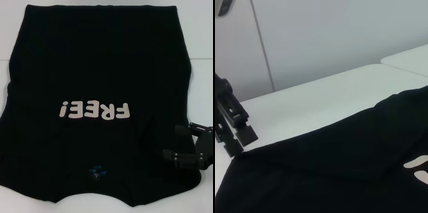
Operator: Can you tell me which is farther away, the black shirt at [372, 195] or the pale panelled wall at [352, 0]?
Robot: the pale panelled wall
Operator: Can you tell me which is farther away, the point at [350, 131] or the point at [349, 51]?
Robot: the point at [349, 51]
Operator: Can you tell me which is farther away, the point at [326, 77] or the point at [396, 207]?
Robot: the point at [326, 77]
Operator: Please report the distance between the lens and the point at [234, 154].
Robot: approximately 53.9 cm
